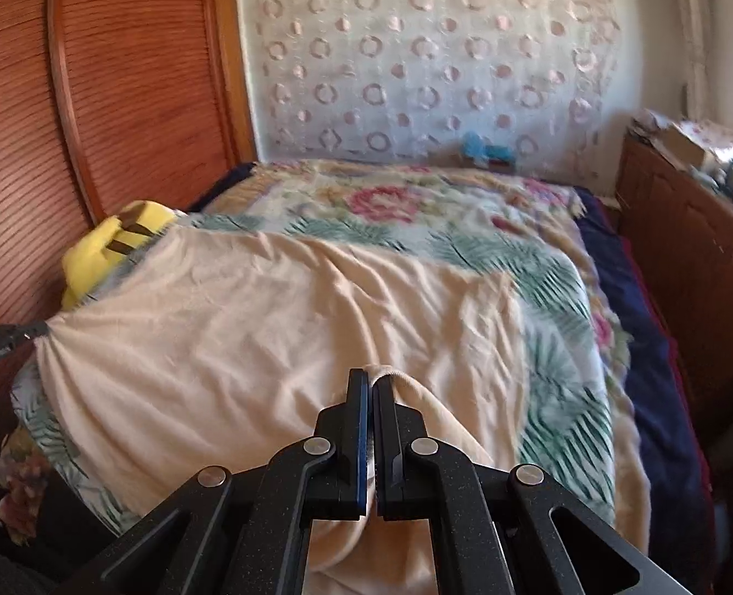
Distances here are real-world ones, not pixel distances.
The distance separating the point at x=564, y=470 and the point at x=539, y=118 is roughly 1.952 meters.
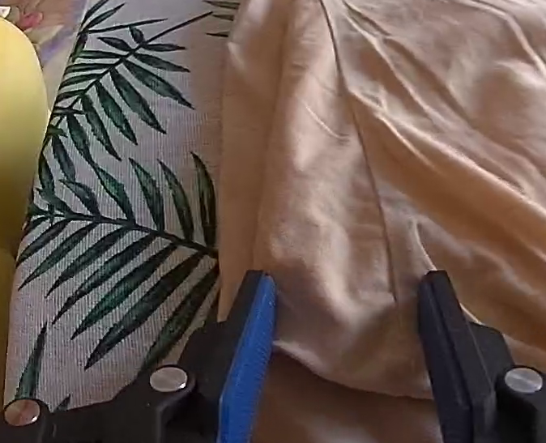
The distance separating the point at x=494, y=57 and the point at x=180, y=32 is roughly 0.128 meters.
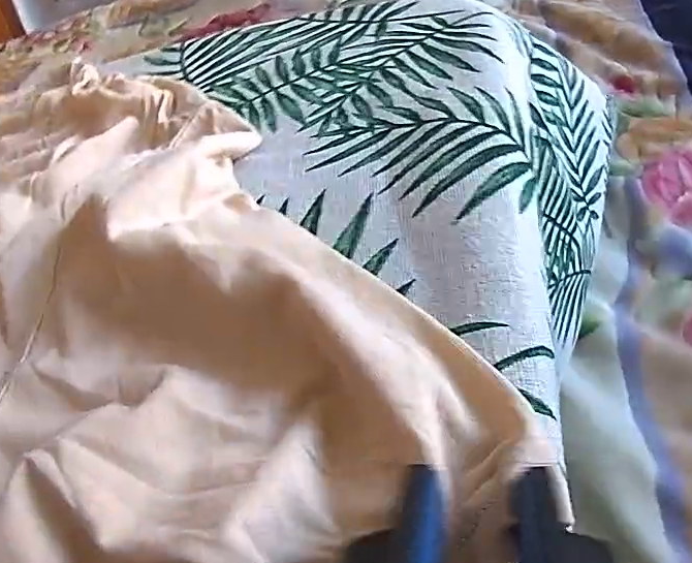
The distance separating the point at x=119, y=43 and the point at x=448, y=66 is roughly 1.158 meters.
